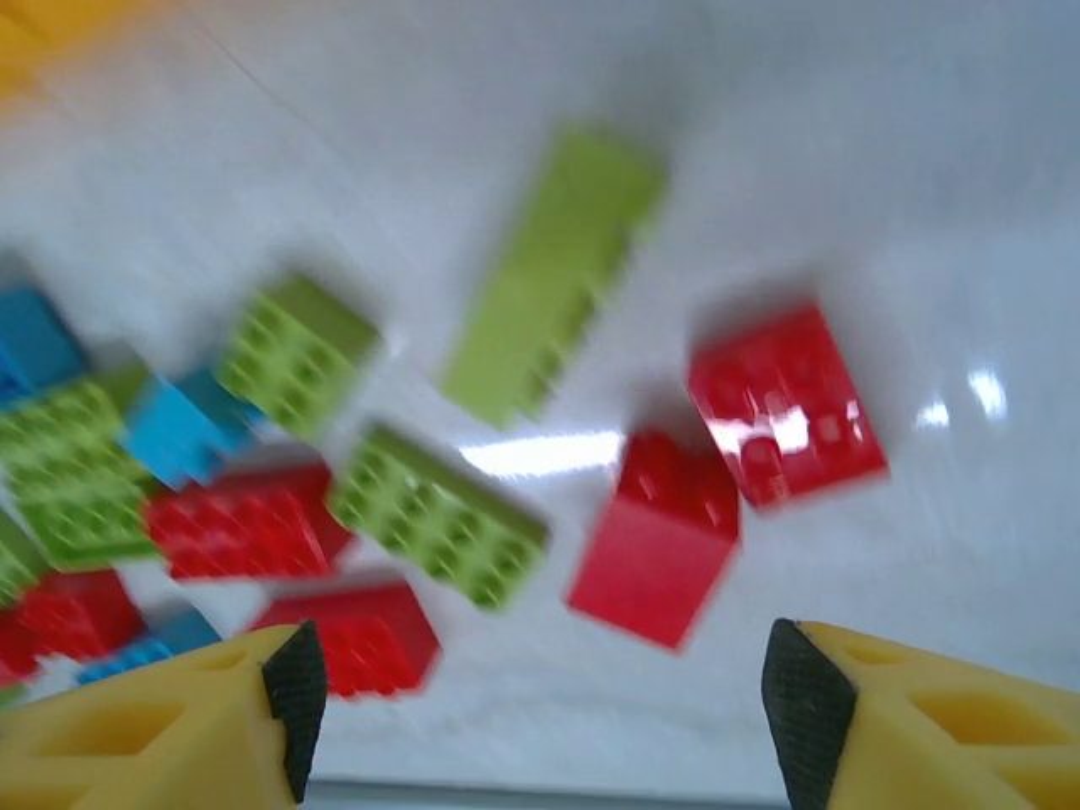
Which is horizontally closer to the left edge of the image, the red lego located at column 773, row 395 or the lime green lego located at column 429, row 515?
the lime green lego
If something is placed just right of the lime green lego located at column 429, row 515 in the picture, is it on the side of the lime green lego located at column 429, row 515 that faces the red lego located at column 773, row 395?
yes
